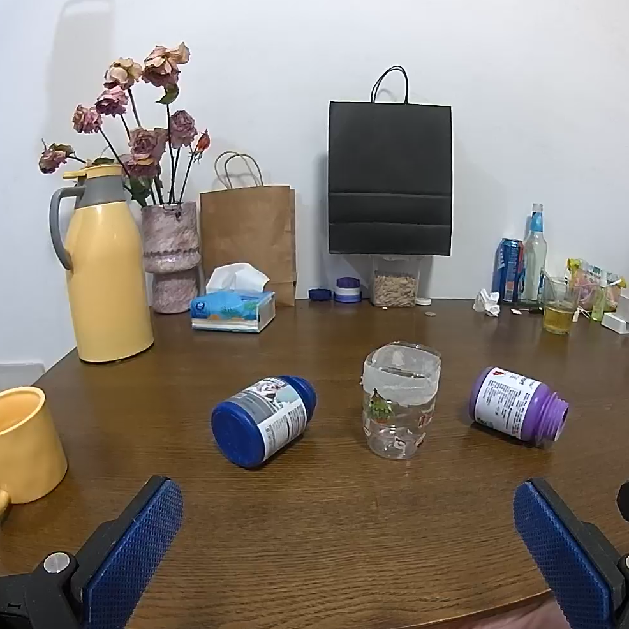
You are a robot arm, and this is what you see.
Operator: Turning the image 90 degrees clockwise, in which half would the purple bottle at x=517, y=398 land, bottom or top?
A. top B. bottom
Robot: B.
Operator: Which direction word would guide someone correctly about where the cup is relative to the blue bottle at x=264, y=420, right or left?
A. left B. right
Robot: B.
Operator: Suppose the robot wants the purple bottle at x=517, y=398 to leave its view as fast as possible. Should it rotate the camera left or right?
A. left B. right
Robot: A.
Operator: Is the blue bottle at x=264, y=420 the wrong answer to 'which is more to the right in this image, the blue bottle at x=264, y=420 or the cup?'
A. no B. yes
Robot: B.
